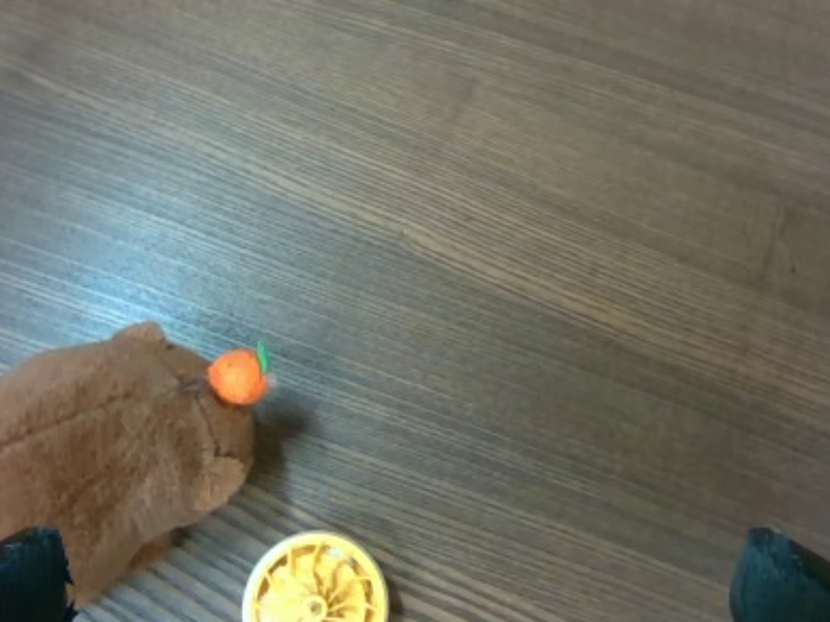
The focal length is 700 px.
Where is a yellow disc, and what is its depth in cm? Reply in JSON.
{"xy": [314, 605], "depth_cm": 24.3}
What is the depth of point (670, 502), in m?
0.288
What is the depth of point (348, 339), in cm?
30.1
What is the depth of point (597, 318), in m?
0.312
